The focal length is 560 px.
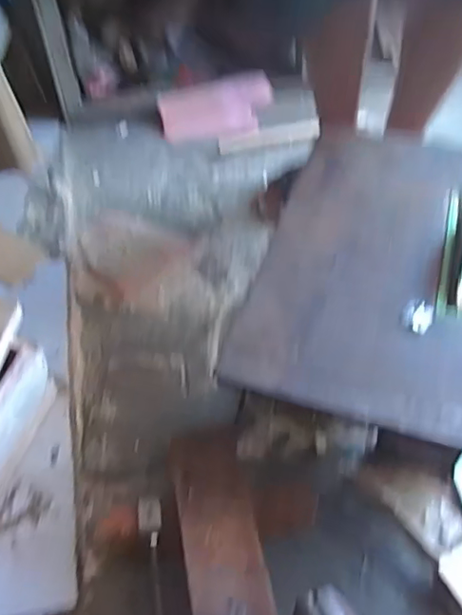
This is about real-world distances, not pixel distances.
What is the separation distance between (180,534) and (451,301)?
15.04 inches

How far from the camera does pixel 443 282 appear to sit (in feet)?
2.088

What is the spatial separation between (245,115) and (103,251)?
52.1 cm

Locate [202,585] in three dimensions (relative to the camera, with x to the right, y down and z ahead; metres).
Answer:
(-0.029, 0.275, 0.545)

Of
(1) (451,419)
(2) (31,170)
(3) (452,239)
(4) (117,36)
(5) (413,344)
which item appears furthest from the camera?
(4) (117,36)

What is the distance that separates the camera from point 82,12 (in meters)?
1.223

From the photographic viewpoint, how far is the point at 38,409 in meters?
0.751

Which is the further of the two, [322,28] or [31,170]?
[31,170]

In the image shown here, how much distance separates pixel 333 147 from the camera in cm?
82.4

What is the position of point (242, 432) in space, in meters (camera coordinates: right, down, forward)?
(0.016, 0.175, 0.778)

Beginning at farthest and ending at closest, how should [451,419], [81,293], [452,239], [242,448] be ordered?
[81,293] > [242,448] > [452,239] > [451,419]

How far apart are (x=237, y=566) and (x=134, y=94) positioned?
1.137 m

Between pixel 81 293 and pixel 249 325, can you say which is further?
pixel 81 293

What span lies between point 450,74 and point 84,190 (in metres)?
0.704

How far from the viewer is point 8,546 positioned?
0.668 m

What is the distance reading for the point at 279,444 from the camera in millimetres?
757

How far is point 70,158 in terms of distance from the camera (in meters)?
1.213

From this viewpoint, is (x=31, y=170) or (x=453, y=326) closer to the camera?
(x=453, y=326)

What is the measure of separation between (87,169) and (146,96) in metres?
0.275

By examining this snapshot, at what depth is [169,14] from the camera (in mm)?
1261

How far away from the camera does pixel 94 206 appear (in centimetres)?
110.5

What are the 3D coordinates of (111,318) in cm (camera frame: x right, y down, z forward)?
(-20.1, 1.8, 92.6)

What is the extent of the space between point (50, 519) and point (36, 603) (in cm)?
9.7
